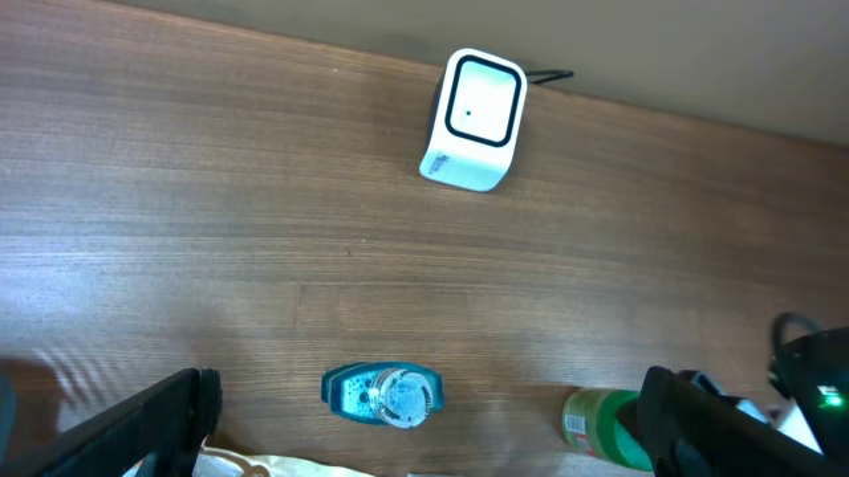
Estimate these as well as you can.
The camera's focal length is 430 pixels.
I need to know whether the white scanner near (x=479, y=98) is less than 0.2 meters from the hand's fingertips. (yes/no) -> no
